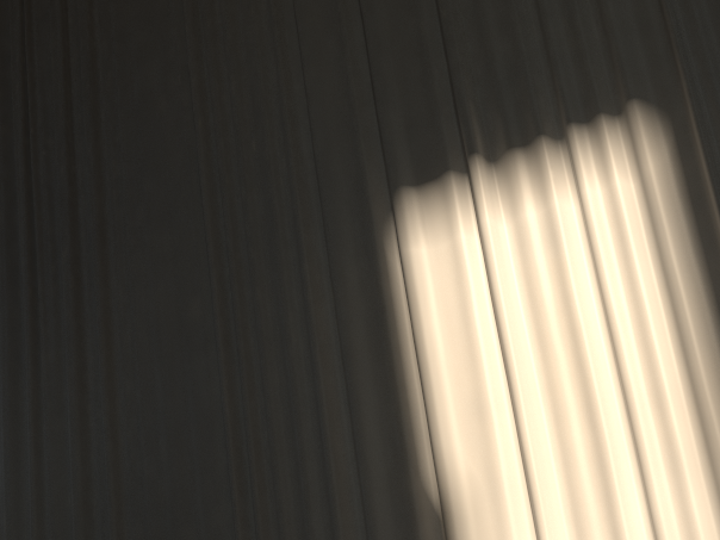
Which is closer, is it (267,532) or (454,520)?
(454,520)

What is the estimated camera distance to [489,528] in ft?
20.4

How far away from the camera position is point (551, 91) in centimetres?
685

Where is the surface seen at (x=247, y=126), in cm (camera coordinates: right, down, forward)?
(-85, -107, 802)

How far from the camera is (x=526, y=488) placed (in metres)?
6.22

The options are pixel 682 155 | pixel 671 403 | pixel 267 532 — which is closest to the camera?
pixel 671 403

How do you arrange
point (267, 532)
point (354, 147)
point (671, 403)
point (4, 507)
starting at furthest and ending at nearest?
point (4, 507) → point (354, 147) → point (267, 532) → point (671, 403)

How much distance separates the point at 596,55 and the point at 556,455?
250 centimetres

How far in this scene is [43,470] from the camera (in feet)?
26.9

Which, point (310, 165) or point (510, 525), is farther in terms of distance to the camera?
point (310, 165)

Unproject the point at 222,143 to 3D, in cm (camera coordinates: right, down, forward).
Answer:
(-105, -95, 805)

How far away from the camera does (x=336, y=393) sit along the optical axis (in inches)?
278

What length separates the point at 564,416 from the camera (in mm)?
6176

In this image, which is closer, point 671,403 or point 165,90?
point 671,403

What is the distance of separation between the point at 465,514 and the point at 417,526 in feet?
1.05

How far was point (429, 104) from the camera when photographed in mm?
7206

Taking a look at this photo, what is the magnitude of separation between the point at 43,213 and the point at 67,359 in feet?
4.61

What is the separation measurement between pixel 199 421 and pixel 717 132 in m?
3.94

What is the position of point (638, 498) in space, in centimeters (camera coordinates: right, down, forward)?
(157, 129, 590)

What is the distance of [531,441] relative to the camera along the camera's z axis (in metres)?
6.16

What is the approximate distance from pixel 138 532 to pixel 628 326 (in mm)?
3842

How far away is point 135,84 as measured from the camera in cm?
874

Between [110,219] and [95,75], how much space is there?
53.2 inches
